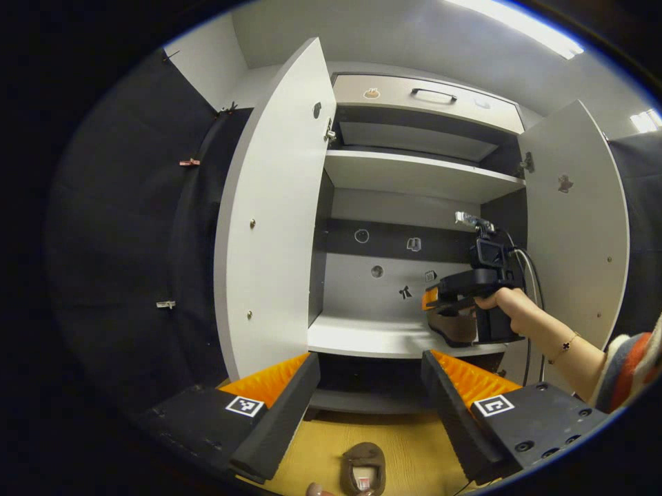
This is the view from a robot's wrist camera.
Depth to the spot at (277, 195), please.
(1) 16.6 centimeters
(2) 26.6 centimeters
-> 2
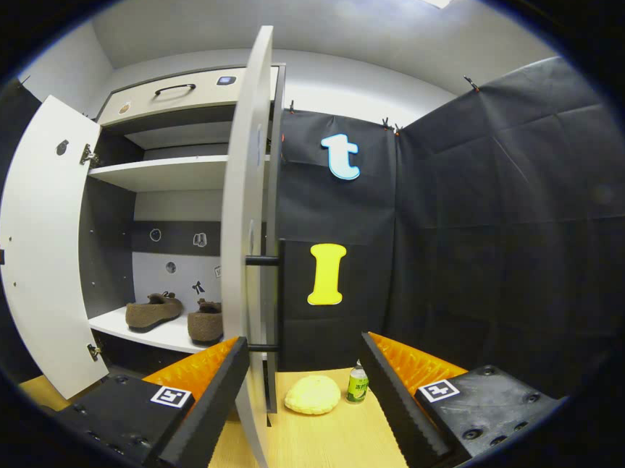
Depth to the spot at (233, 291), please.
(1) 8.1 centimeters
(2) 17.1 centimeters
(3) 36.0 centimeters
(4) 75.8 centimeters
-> 2
